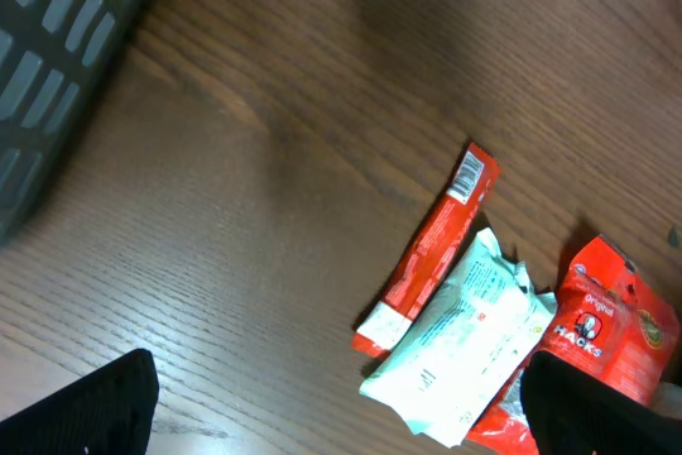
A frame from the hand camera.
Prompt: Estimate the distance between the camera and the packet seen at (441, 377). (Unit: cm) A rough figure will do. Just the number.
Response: 26

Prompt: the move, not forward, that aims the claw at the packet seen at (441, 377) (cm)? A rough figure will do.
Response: right: 7 / down: 13

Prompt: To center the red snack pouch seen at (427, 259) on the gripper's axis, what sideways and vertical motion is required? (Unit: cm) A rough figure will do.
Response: right: 6 / down: 6

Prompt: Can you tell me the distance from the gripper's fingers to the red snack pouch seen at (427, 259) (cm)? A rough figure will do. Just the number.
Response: 18

